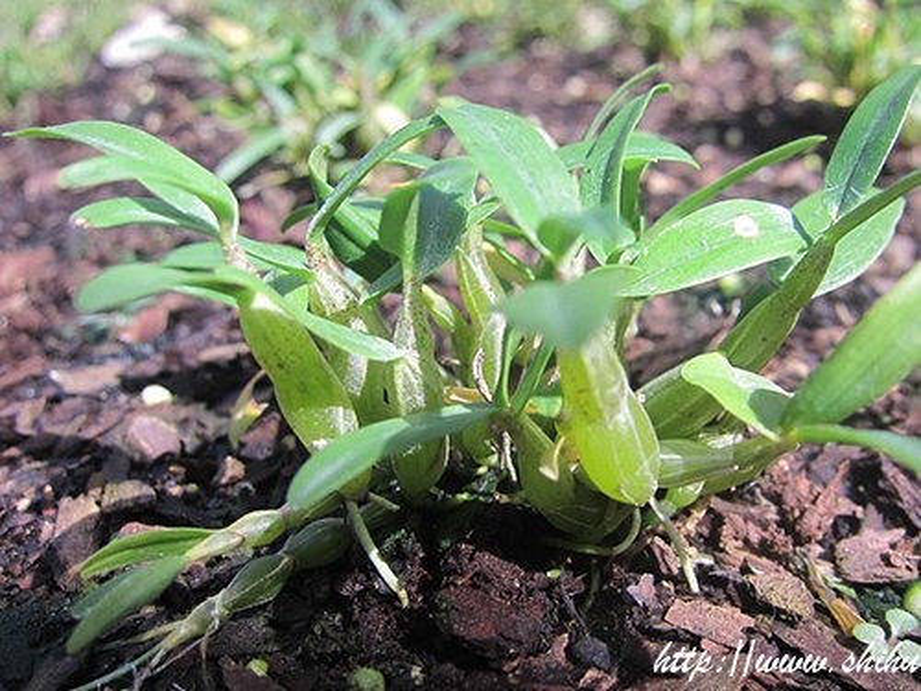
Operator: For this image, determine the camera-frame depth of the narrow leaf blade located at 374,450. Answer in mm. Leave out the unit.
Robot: 193
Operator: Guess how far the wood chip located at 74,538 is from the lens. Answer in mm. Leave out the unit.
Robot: 246
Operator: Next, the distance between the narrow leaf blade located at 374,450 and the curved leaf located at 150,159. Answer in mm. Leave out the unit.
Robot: 52
